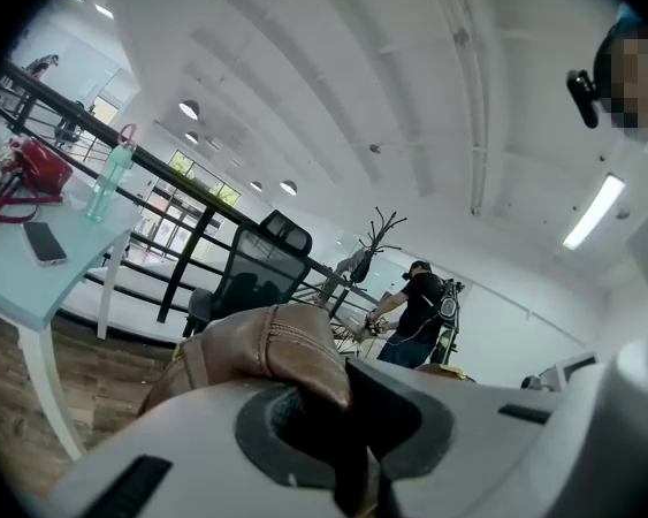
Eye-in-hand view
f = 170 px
[INFO] the point at (449, 264) depth value (feet): 9
[INFO] the point at (356, 257) depth value (feet): 4
[INFO] the point at (394, 155) depth value (feet): 10
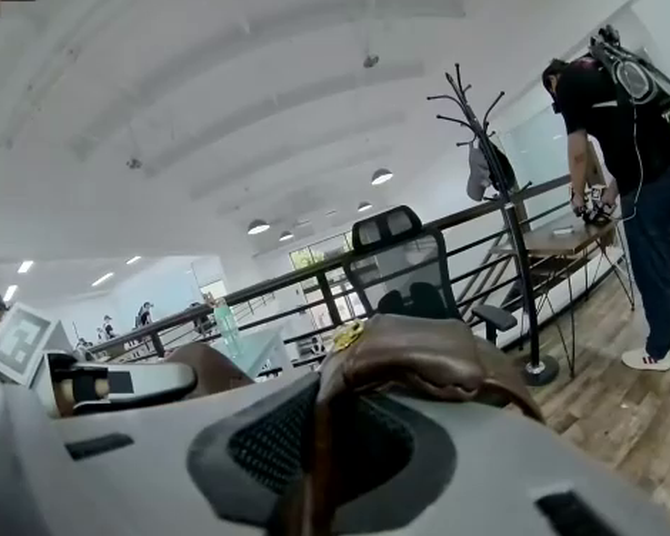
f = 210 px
[INFO] the point at (207, 207) depth value (feet): 15
[INFO] the point at (171, 113) depth value (feet): 7
[INFO] the point at (305, 106) depth value (feet): 10
